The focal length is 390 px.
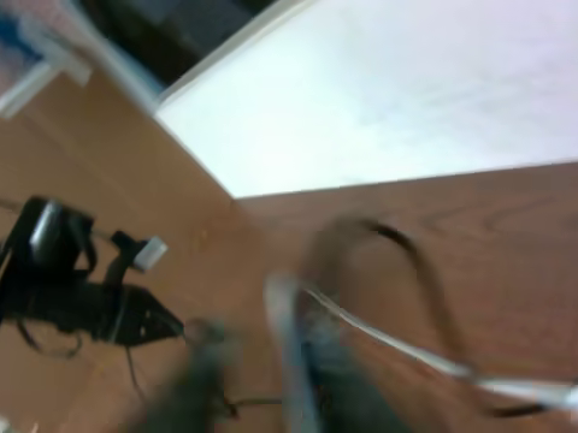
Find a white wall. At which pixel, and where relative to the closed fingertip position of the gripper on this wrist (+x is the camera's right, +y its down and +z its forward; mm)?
(420, 83), offset (192, -222, 469)

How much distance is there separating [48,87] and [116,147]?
213 millimetres

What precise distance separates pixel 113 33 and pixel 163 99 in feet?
0.750

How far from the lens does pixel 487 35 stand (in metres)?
0.472

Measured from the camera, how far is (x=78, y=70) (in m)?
0.966

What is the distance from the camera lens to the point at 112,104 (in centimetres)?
101.6

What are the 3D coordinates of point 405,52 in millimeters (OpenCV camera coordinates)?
(156, -222, 539)

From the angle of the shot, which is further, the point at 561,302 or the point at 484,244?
the point at 484,244

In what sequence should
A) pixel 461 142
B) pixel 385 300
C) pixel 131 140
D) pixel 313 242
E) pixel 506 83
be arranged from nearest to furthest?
pixel 506 83, pixel 385 300, pixel 461 142, pixel 313 242, pixel 131 140

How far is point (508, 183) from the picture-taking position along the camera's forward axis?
57.7 cm

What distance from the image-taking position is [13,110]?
87.7 cm

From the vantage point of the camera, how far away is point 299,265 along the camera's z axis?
2.500ft

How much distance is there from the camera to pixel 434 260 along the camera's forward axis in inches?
22.23

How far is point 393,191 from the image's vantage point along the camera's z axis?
73.6 centimetres

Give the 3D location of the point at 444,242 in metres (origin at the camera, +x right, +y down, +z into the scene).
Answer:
(0.221, 0.037, 0.575)

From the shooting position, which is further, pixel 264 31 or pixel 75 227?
pixel 264 31

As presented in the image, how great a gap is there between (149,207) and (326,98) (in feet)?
2.070

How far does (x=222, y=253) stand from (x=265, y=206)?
0.169 metres
